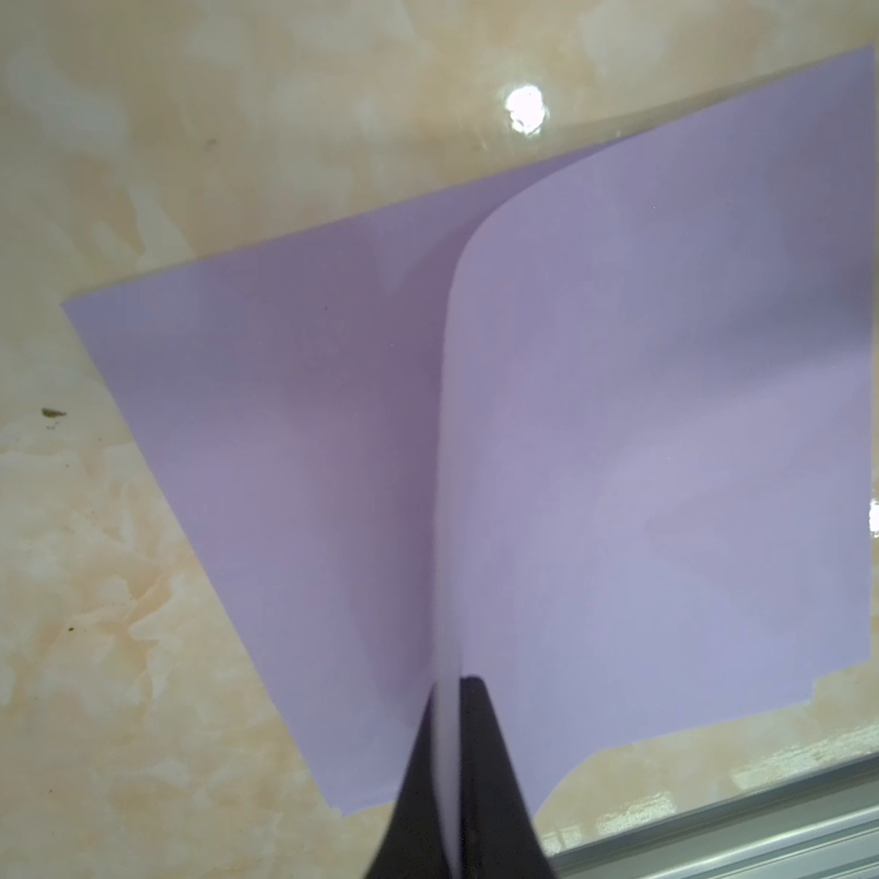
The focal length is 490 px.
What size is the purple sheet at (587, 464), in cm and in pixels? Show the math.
Actual size ≈ 21.4 cm
Endpoints: (212, 583), (870, 375)
Size in the image = √((870 - 212)² + (583 - 375)²) = 690 px
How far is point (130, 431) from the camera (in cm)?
13.9
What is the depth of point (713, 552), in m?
0.168
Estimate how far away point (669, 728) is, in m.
0.200
